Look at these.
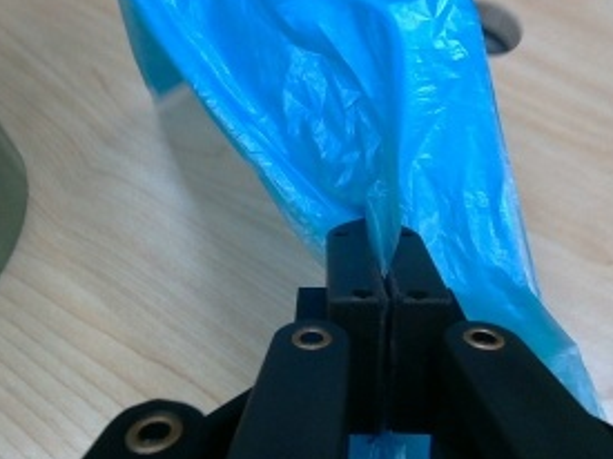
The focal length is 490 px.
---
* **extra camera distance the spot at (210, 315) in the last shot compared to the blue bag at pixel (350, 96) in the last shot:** 8 centimeters
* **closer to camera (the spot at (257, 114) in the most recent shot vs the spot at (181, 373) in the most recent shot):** the spot at (257, 114) in the most recent shot
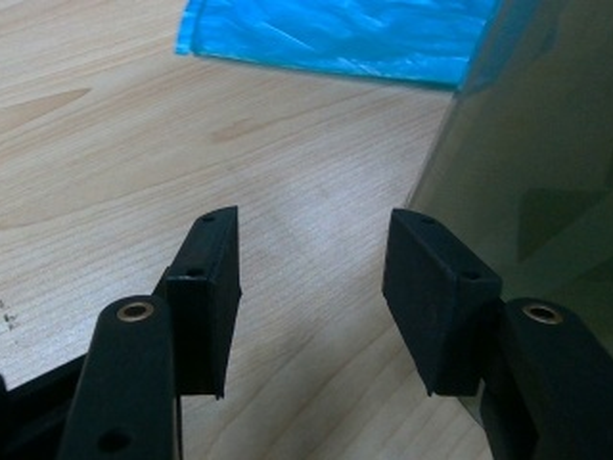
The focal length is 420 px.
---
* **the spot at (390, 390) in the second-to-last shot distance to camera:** 8 centimeters
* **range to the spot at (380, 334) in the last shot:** 15 centimeters
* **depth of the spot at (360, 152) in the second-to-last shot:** 13 centimeters
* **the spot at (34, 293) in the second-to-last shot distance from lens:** 22 centimeters
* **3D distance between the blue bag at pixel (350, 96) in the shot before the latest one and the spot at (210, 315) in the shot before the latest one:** 12 centimeters
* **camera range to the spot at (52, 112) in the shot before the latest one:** 26 centimeters
